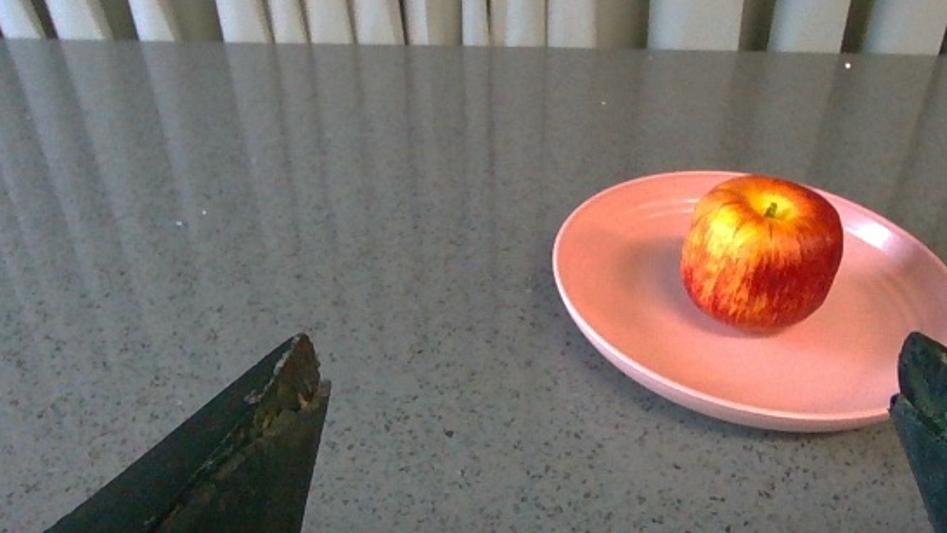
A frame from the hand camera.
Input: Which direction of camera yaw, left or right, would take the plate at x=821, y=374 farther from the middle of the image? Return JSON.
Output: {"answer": "left"}
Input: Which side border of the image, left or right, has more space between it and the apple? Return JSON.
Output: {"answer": "left"}
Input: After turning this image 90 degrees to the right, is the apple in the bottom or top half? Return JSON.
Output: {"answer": "bottom"}
